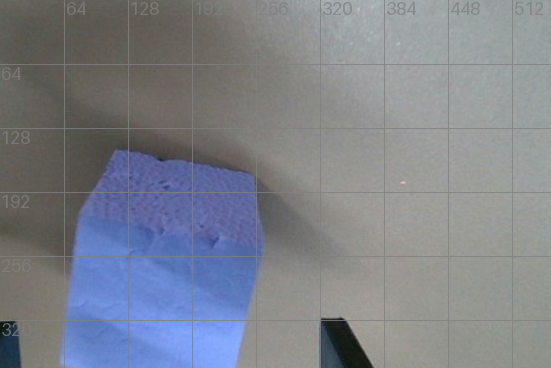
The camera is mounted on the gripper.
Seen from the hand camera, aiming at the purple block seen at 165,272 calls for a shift up.
